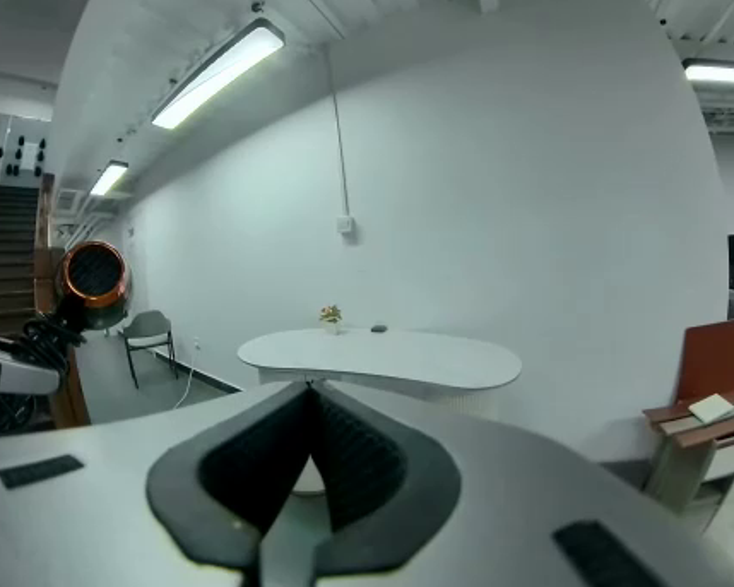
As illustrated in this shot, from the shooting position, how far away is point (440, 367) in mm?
907

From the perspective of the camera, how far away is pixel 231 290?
186.1 centimetres

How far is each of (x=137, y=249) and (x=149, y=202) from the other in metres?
0.76

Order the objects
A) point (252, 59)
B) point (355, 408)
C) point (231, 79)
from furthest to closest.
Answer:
point (231, 79) → point (252, 59) → point (355, 408)

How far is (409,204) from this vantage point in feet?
4.14

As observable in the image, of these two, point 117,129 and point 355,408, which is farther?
point 117,129

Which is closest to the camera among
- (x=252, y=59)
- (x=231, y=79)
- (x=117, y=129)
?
(x=252, y=59)

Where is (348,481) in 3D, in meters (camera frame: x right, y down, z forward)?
(-0.004, 0.068, 0.086)

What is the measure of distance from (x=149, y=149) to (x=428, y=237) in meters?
3.15

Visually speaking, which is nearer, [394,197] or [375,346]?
[375,346]

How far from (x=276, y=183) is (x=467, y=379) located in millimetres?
1555

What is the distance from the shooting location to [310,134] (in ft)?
4.64

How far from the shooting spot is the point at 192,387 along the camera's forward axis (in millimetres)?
2101

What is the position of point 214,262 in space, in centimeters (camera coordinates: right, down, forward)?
(-127.9, -24.0, 192.5)

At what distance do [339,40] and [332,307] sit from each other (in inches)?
67.93

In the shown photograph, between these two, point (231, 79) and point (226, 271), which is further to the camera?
point (226, 271)

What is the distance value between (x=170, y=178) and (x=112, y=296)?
3062 millimetres

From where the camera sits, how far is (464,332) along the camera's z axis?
1.25 meters

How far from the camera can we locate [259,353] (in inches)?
42.96

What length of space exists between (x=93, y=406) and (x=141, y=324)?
90.9cm

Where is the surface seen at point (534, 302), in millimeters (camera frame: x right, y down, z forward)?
(744, 52, 1109)

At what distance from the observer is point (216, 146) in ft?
5.84

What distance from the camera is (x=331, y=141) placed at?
136.9 centimetres
